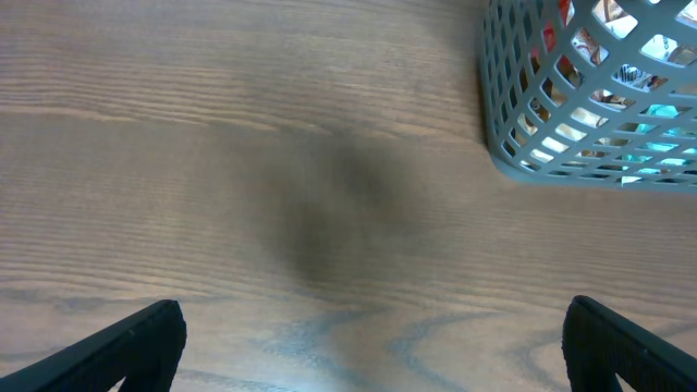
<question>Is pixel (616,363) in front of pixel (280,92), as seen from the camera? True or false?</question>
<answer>True.</answer>
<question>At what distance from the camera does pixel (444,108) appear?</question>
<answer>417 millimeters.</answer>
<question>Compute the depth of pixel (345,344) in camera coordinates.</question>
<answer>317 millimeters.</answer>
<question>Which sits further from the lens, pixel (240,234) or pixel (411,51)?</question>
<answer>Pixel (411,51).</answer>
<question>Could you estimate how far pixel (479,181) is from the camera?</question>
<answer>383 millimeters.</answer>
